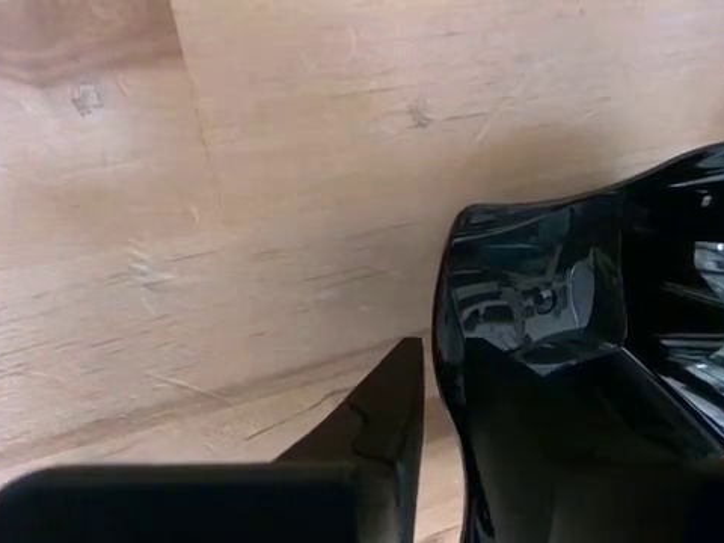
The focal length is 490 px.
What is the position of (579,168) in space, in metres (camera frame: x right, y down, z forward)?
(0.058, -0.028, 0.126)

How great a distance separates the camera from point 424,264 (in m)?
0.12

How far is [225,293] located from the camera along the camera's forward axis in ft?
0.37

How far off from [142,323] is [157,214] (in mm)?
25

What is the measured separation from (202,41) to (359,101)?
0.107 ft

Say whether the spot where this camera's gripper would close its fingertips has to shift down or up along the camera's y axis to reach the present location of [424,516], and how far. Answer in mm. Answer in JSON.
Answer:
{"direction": "down", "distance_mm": 61}

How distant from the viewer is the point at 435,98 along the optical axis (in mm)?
110

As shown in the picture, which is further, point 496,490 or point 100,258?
point 100,258

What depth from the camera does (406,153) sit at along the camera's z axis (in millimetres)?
113

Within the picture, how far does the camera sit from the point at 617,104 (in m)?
0.12

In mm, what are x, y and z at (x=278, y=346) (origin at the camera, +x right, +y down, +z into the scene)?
(-20, 18, 122)

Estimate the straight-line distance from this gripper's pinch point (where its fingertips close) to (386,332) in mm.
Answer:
24

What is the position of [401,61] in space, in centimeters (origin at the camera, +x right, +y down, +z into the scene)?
(0.9, -4.6, 10.5)

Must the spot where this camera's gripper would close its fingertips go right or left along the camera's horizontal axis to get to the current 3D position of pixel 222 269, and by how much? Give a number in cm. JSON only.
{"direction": "left", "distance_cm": 5.0}

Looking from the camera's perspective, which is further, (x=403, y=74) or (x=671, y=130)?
(x=671, y=130)

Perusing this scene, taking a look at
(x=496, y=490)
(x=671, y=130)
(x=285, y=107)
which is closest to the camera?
(x=496, y=490)

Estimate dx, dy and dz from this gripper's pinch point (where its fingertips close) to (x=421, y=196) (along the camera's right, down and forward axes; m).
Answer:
(-0.005, -0.037, 0.010)

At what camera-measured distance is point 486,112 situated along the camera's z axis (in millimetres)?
114

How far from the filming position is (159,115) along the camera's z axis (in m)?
0.10

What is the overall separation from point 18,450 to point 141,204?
6.4 centimetres

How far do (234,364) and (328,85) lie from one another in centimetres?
6.8

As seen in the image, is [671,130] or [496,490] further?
[671,130]

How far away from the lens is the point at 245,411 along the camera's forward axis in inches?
4.97

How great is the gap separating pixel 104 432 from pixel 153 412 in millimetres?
11

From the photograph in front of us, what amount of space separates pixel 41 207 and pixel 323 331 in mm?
64

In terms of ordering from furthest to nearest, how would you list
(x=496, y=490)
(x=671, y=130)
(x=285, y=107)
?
(x=671, y=130) → (x=285, y=107) → (x=496, y=490)

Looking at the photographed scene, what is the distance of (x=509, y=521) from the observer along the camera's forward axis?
74mm
